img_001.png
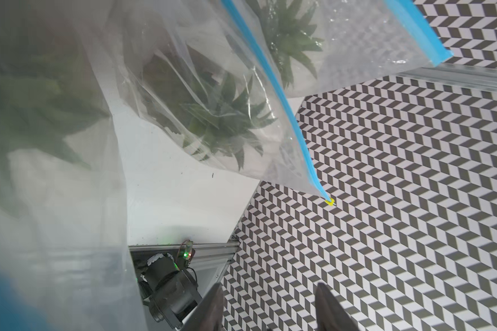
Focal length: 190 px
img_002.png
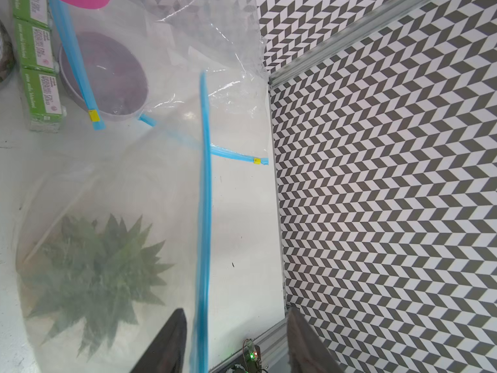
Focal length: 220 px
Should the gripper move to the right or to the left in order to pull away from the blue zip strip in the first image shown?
Left
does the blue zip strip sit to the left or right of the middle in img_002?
Left
